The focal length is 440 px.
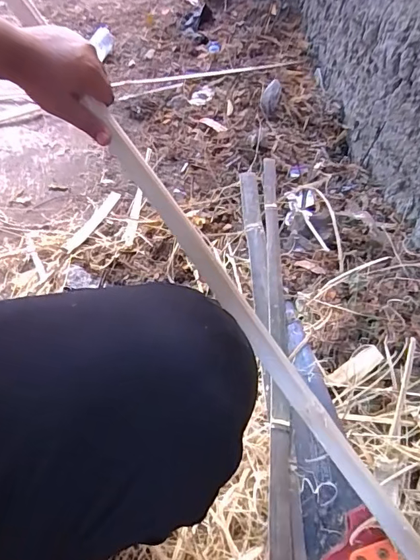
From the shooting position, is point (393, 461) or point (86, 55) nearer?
point (86, 55)

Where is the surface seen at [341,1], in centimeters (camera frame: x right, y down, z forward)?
(35.2, -74.8, 117.7)

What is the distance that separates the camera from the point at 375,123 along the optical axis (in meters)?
0.98

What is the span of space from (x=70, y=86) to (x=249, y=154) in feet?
2.03

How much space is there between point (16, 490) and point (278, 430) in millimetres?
382

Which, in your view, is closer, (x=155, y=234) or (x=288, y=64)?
(x=155, y=234)

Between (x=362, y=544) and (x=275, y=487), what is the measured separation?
0.11 metres

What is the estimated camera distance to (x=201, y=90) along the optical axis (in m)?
1.28

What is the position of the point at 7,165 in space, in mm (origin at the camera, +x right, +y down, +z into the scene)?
(-517, -293, 1119)

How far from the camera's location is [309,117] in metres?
1.17

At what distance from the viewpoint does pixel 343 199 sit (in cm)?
95.4

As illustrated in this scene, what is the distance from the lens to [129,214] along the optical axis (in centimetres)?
99.3

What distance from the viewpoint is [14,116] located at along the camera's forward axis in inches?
50.08

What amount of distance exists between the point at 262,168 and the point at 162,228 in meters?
0.29

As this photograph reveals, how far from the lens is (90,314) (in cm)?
31.8

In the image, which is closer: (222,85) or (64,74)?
(64,74)

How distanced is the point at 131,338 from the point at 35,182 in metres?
0.91

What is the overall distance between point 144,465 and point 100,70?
41.0 centimetres

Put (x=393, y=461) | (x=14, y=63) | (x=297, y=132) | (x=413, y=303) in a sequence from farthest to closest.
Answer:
(x=297, y=132) → (x=413, y=303) → (x=393, y=461) → (x=14, y=63)

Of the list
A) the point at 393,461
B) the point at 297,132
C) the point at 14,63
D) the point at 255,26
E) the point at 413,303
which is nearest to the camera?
the point at 14,63

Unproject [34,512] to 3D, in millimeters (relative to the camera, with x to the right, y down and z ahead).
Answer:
(-110, 146, 276)

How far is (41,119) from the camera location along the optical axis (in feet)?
4.13

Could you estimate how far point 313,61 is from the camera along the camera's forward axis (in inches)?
53.70
